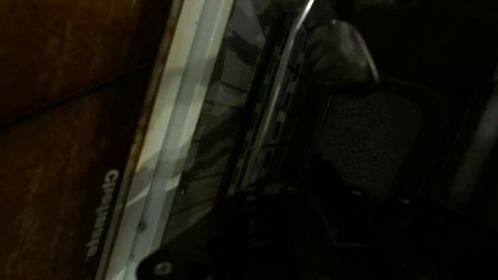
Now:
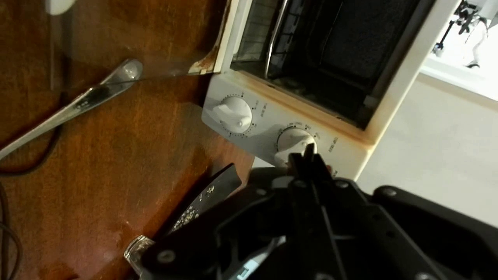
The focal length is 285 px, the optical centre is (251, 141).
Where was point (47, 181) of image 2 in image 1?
out of view
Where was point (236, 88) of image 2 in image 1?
out of view
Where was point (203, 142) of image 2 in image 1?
out of view
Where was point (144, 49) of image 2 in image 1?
out of view
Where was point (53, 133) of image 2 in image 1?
out of view
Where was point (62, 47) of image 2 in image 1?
out of view
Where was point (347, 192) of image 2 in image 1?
on the gripper
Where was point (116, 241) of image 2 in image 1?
out of view
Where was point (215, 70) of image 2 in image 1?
out of view
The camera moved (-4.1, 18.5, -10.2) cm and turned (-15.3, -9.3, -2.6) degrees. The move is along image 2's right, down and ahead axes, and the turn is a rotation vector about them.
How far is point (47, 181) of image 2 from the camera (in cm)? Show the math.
Match in image 1: out of view, so can't triangulate
Estimated depth ≈ 22.6 cm
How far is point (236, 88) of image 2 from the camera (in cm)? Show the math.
Match in image 1: out of view, so can't triangulate
Estimated depth ≈ 30.0 cm
